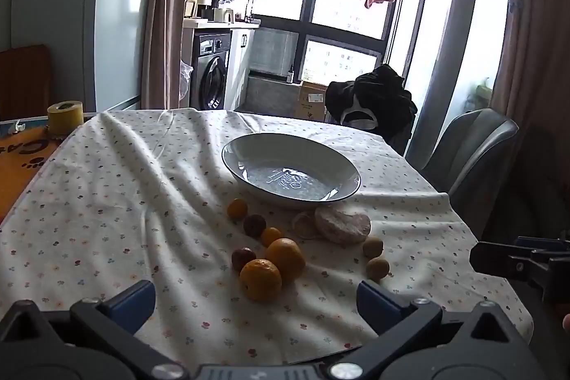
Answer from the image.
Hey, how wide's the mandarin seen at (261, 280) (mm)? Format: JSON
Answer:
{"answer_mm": 36}
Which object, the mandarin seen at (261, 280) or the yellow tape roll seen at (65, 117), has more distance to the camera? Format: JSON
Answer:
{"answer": "yellow tape roll"}
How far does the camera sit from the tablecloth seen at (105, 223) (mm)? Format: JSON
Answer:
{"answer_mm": 327}
